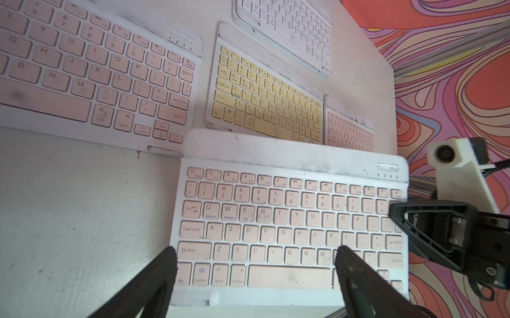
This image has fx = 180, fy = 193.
**Question:** How far to the left or right of where the gripper is pointing is the white keyboard at column 270, row 208 (inches)?
**Answer:** right: 0.5 inches

**Question:** how far forward must the claw go to be level with the white keyboard at column 270, row 208
In inches, please.
**Answer:** 2.8 inches

